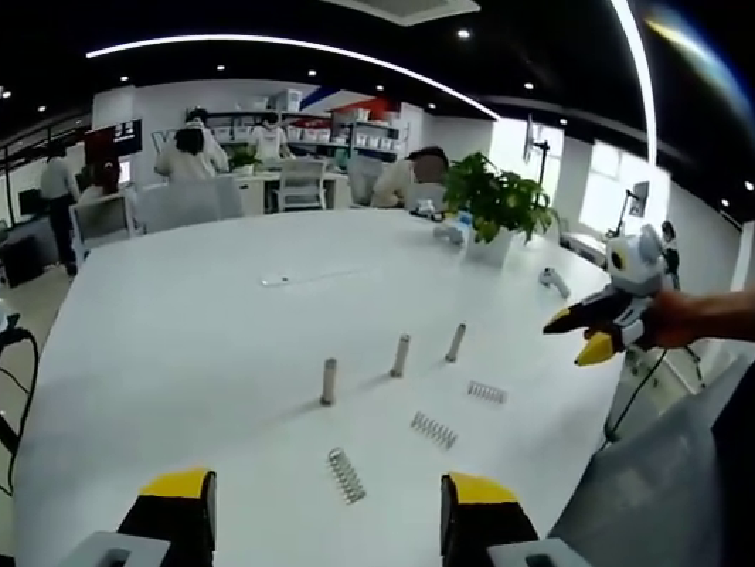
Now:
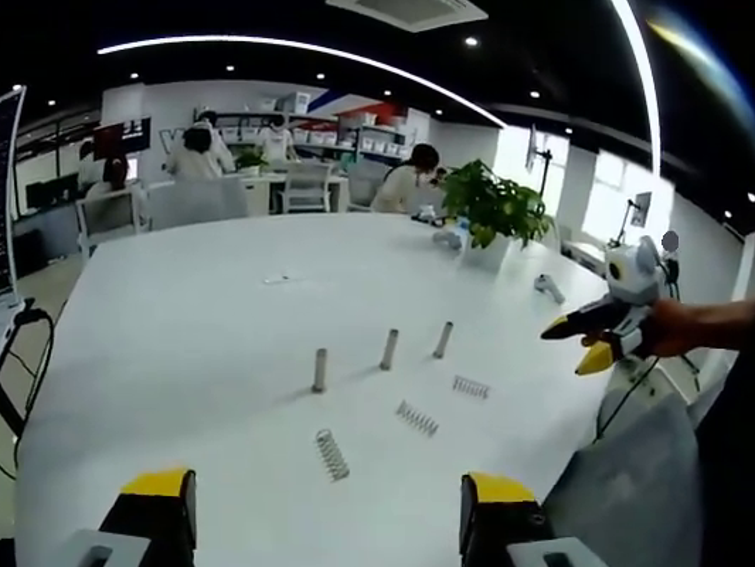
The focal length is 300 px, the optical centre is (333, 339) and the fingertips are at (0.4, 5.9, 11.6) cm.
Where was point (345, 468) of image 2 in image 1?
[360, 489]
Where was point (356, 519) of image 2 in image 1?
[374, 543]
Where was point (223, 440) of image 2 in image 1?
[227, 460]
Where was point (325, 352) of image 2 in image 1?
[334, 362]
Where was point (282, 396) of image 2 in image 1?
[288, 409]
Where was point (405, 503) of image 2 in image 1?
[426, 523]
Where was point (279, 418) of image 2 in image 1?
[286, 435]
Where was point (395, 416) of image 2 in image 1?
[411, 428]
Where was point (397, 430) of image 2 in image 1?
[413, 443]
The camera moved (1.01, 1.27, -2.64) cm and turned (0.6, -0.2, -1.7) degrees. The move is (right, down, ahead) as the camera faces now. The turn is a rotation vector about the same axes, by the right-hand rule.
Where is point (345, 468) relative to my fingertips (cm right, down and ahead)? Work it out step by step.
Match in image 1: (360, 489)
Lens distortion: too large to triangulate
Estimated depth ≈ 27.2 cm
Right of the camera ≈ 1.1 cm
Down from the camera ≈ 12.6 cm
Offset = (right, down, depth) − fingertips = (1.1, 12.6, 27.2) − (0.4, 5.9, 11.6) = (0.7, 6.7, 15.6) cm
Is that point where the fingertips would close? no
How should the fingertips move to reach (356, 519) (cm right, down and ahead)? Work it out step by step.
Match in image 1: (374, 543)
Lens distortion: too large to triangulate
Estimated depth ≈ 22.8 cm
Right of the camera ≈ 2.0 cm
Down from the camera ≈ 15.8 cm
Offset = (right, down, depth) − fingertips = (2.0, 15.8, 22.8) − (0.4, 5.9, 11.6) = (1.6, 9.9, 11.2) cm
Is that point where the fingertips would close? no
